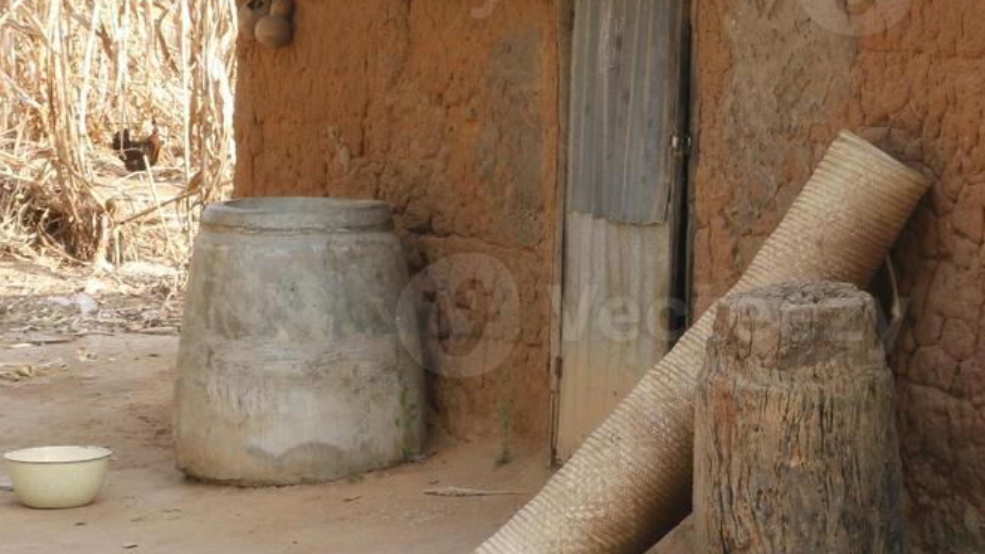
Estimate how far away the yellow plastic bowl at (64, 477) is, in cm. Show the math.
Edges: (4, 459), (111, 459)
Real size ≈ 40.2 cm
Size in pixels = 111 - 4 = 107 px
Focal length ≈ 1880 px
Depth = focal length * real size / size in pixels = 1880 * 40.2 / 107 = 706.3 cm
